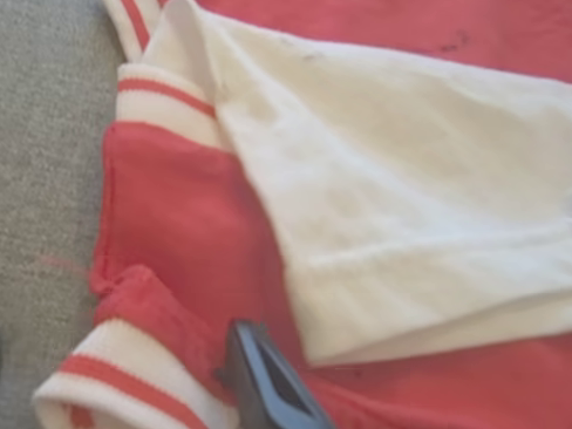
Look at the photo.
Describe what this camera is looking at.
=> A red garment with white and red striped ribbed trim is lying on a grey fabric surface. Its white sleeve is folded across the red body, and a dark gripper finger reaches in from the bottom edge.
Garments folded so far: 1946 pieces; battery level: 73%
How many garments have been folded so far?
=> 1946 pieces
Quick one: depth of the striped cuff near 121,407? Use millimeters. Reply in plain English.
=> Measured from the camera, the striped cuff near 121,407 is 81mm away.
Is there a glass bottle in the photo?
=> No, there isn't.
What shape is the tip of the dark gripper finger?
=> It is narrow and tapered, with a blunt end.
